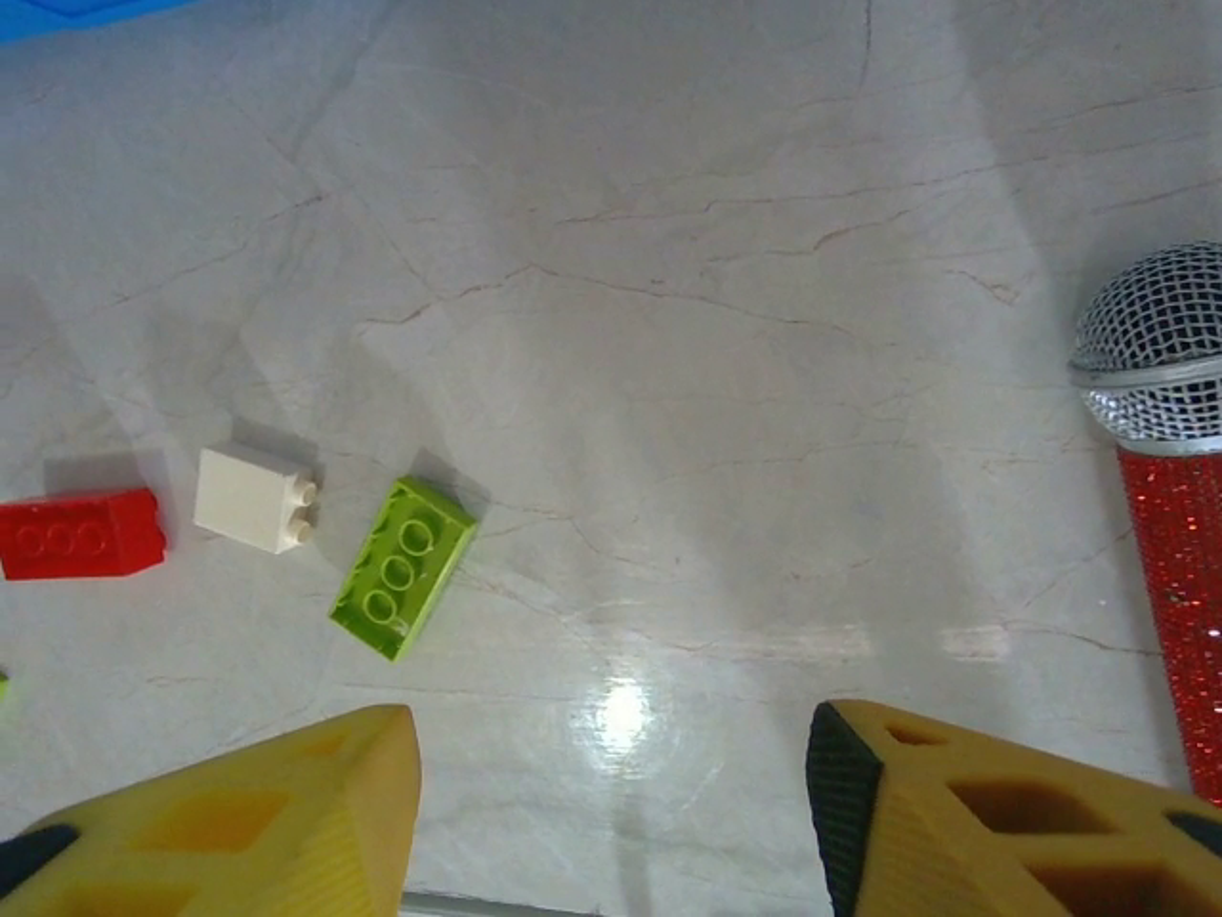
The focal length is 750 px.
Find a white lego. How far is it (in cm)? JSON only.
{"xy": [252, 497], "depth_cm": 27.6}
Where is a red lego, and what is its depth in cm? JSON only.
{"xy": [73, 535], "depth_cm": 29.3}
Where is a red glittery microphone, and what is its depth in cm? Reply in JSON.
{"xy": [1148, 358], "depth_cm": 17.2}
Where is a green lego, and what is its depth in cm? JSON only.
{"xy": [422, 533], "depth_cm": 26.9}
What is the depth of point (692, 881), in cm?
27.8
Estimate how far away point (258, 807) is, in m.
0.070
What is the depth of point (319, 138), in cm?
25.9
